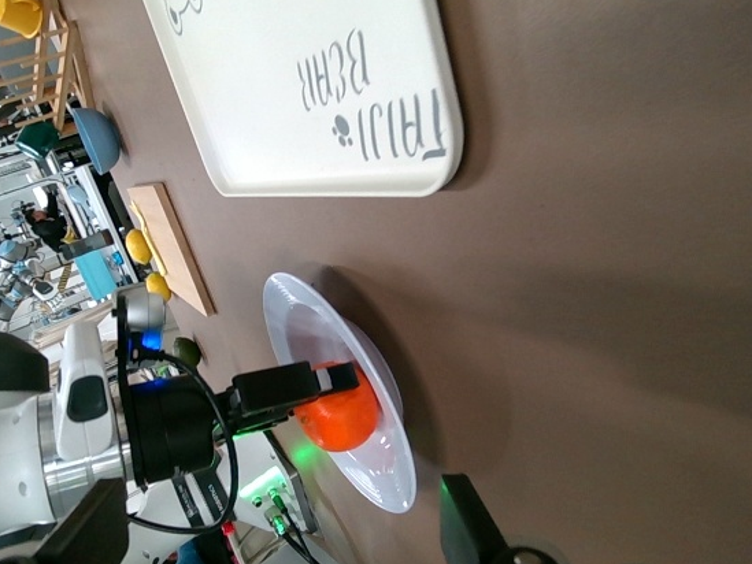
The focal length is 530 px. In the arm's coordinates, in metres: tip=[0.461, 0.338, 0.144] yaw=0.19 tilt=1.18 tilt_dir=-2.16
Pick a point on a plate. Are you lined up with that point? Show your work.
Plate: at (289, 308)
Going straight down, the gripper lands at: (591, 299)
Gap right in the picture ≈ -0.205 m
Gap up in the picture ≈ -0.192 m
Picture right, in the arm's axes = (cos(yaw), sin(yaw)) = (cos(0.19), sin(0.19)) = (0.982, 0.189)
Picture up, in the arm's axes = (-sin(yaw), cos(yaw)) = (-0.189, 0.982)
Move = gap right × picture right + gap up × picture up = -0.205 × (0.982, 0.189) + (-0.192) × (-0.189, 0.982) = (-0.165, -0.227) m
Target = tip + move = (0.461, 0.338) + (-0.165, -0.227) = (0.296, 0.111) m
Length of the move = √((-0.165)² + (-0.227)²) = 0.281 m
Lined up (within 0.02 m)? 0.281 ≥ 0.02, so no
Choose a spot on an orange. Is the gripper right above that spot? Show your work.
Orange: at (344, 409)
Going straight down, the gripper lands at: (591, 299)
Gap right in the picture ≈ -0.105 m
Gap up in the picture ≈ -0.208 m
Picture right, in the arm's axes = (cos(yaw), sin(yaw)) = (cos(0.19), sin(0.19)) = (0.982, 0.189)
Picture up, in the arm's axes = (-sin(yaw), cos(yaw)) = (-0.189, 0.982)
Move = gap right × picture right + gap up × picture up = -0.105 × (0.982, 0.189) + (-0.208) × (-0.189, 0.982) = (-0.064, -0.224) m
Target = tip + move = (0.461, 0.338) + (-0.064, -0.224) = (0.397, 0.114) m
Length of the move = √((-0.064)² + (-0.224)²) = 0.233 m
Lined up (within 0.02 m)? 0.233 ≥ 0.02, so no
